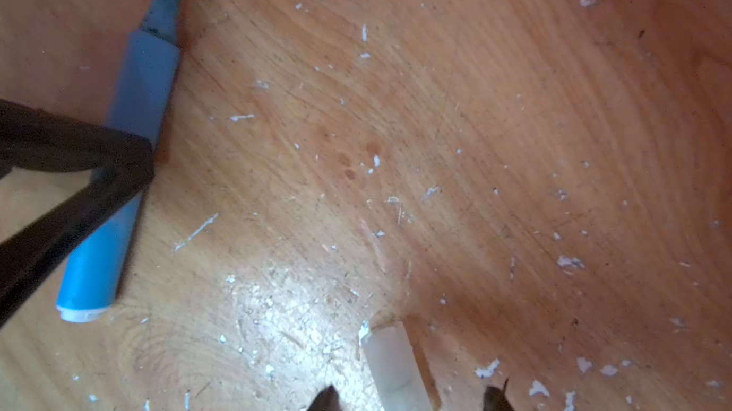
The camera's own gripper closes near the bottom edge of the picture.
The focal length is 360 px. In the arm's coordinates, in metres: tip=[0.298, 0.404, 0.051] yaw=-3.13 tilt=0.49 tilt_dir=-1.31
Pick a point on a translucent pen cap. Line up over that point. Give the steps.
Translucent pen cap: pixel (401, 390)
Going straight down, the gripper lands at: (415, 359)
Offset right in the picture ≈ -0.005 m
Offset up in the picture ≈ -0.011 m
Picture right, in the arm's axes = (cos(yaw), sin(yaw)) = (cos(-3.13), sin(-3.13)) = (-1.000, -0.012)
Picture up, in the arm's axes = (-sin(yaw), cos(yaw)) = (0.012, -1.000)
Move = offset right × picture right + offset up × picture up = -0.005 × (-1.000, -0.012) + (-0.011) × (0.012, -1.000) = (0.005, 0.011) m
Goal = tip + move = (0.298, 0.404) + (0.005, 0.011) = (0.303, 0.415) m
Length of the move = √(0.005² + 0.011²) = 0.012 m
Lined up to begin with (within 0.02 m)? 0.012 < 0.02, so yes
